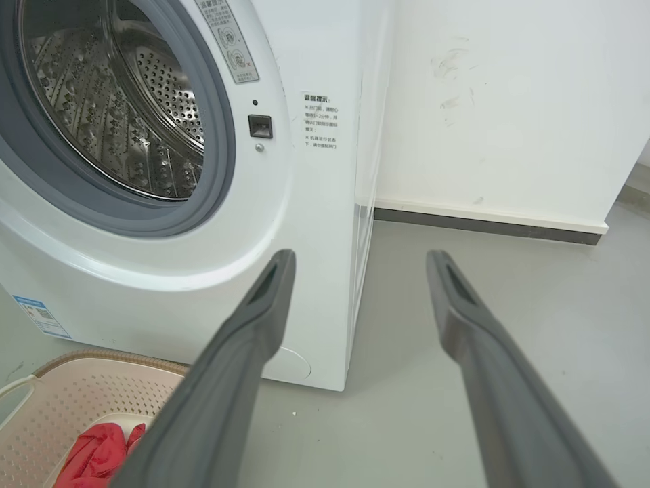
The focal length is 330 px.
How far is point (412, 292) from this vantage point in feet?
2.625

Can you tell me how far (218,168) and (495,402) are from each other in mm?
359

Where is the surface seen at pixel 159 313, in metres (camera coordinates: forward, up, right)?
(0.539, -0.107, -0.257)

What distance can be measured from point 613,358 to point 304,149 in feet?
2.501

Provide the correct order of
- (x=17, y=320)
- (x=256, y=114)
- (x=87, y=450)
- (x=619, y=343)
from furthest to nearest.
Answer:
(x=17, y=320) > (x=619, y=343) > (x=87, y=450) > (x=256, y=114)

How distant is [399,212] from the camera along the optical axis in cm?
101.2

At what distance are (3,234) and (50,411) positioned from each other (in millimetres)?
266

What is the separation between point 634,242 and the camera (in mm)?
910

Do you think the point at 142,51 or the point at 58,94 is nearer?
the point at 58,94

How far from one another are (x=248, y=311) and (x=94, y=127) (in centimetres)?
70.0

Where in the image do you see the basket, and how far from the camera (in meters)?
(26, 414), 0.472 meters

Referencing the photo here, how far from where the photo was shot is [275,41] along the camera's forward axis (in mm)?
263

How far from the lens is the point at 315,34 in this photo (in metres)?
0.253

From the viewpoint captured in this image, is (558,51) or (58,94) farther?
(558,51)

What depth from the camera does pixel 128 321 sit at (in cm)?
57.5

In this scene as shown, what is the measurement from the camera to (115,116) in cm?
68.0

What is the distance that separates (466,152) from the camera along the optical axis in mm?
844

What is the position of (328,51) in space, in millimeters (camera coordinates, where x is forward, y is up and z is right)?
(259, 152, 2)
